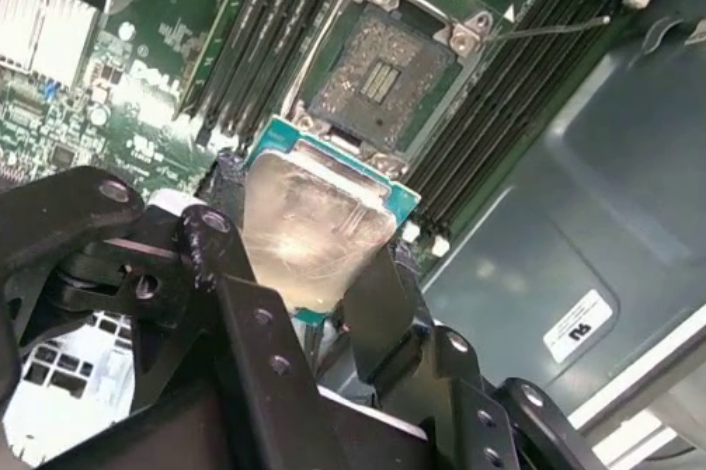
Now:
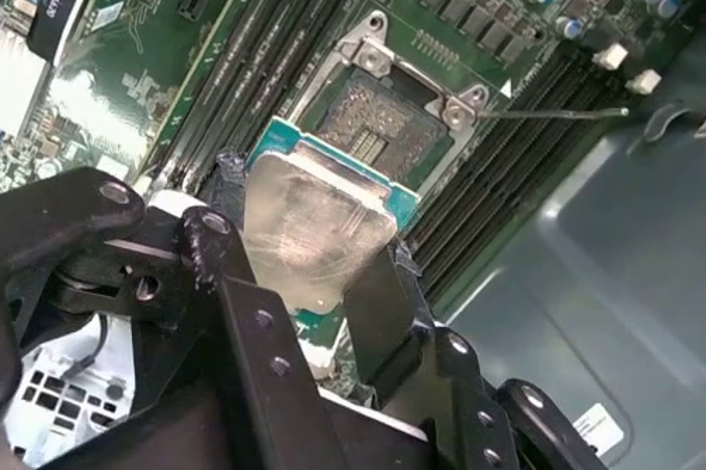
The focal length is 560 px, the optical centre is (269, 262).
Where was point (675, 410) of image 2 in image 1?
[656, 284]
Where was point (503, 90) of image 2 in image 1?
[506, 15]
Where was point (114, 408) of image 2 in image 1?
hidden
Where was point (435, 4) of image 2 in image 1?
out of view
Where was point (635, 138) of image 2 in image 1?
[635, 52]
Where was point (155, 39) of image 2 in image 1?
out of view
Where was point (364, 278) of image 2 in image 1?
on the gripper
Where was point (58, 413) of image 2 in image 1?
[117, 336]
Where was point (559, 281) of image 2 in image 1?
[563, 190]
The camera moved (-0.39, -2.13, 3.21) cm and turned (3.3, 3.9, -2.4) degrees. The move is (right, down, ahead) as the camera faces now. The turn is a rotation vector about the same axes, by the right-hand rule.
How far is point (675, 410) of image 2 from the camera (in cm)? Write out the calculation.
Match in image 1: (656, 284)
Lens distortion: too large to triangulate
Depth ≈ 17.4 cm
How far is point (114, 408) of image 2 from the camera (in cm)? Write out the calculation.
Match in image 1: hidden, so can't triangulate
Depth ≈ 33.6 cm
